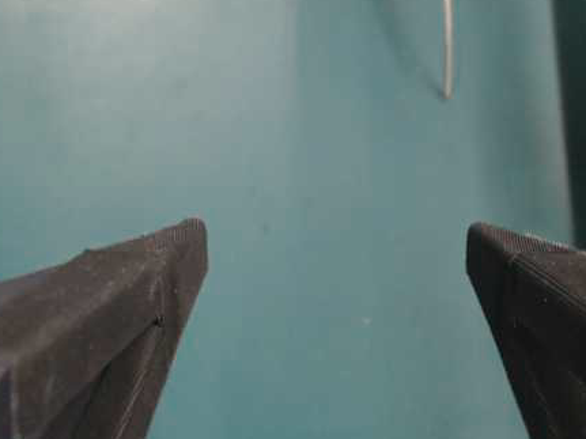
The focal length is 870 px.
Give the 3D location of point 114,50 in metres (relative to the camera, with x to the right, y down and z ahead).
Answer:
(-0.065, -0.061, 0.315)

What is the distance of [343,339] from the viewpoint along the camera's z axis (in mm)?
267

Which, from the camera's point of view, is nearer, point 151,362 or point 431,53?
point 151,362

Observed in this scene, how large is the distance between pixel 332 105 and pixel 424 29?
4.9 centimetres

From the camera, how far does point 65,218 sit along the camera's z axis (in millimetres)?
285

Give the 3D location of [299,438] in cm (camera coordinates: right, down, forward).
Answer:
(0.2, 6.4, 25.3)

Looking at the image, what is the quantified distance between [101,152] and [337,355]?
106 millimetres

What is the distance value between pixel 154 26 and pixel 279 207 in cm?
8.8

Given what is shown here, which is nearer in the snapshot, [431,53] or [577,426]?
[577,426]

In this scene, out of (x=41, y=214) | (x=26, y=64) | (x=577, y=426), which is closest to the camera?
(x=577, y=426)

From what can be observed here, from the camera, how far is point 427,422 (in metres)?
0.256

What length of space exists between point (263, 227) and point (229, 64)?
6.7cm

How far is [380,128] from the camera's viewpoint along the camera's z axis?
11.84 inches

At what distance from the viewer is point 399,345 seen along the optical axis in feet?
0.872

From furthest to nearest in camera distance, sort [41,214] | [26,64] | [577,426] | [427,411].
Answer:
[26,64], [41,214], [427,411], [577,426]

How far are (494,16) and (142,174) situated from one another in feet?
0.473

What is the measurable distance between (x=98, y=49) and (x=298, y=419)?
0.501ft

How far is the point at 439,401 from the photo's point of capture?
258mm

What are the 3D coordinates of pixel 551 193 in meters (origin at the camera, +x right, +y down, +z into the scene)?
(0.087, -0.009, 0.290)

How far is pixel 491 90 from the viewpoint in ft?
1.012

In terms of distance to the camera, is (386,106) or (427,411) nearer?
(427,411)

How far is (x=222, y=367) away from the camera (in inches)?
10.34

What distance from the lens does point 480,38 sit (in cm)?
31.9
